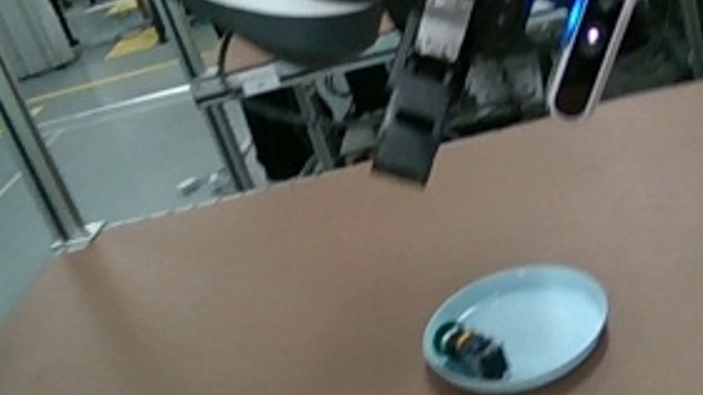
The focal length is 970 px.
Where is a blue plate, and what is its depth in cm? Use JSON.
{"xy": [526, 318], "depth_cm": 98.3}
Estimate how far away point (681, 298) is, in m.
0.951
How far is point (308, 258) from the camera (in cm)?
122.9
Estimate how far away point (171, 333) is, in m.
1.153
